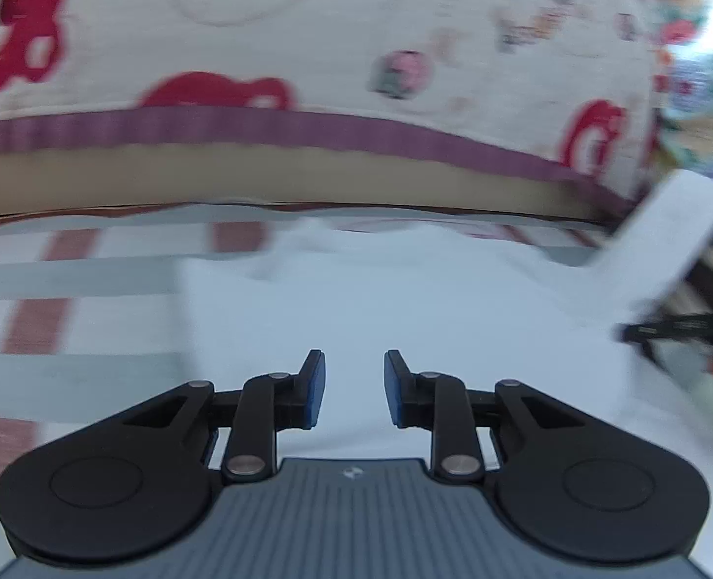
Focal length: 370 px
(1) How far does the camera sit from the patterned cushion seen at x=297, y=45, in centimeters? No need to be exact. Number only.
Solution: 35
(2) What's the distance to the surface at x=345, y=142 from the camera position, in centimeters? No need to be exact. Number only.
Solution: 44
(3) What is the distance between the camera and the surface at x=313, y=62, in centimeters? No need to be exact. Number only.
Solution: 37
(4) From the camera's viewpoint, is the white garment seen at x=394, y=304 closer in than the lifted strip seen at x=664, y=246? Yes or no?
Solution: Yes
